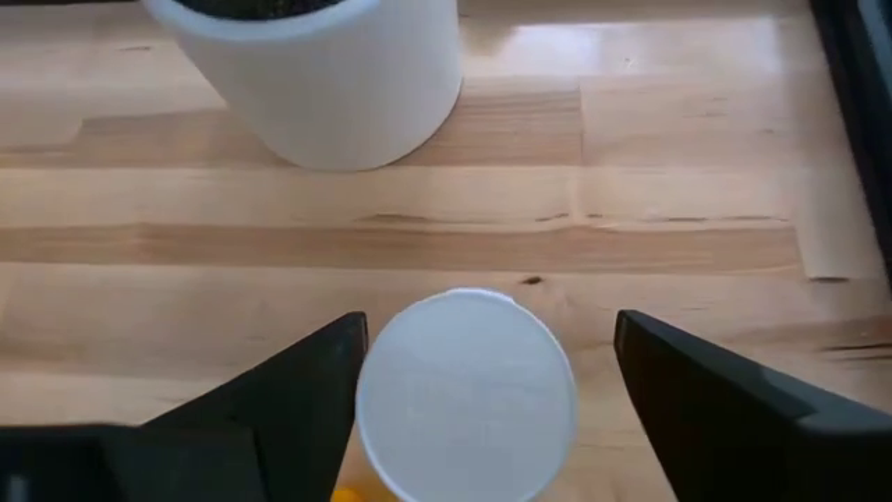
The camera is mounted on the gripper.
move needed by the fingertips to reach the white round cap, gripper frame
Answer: About 0.9 centimetres to the left, 1.1 centimetres down and 1.1 centimetres back.
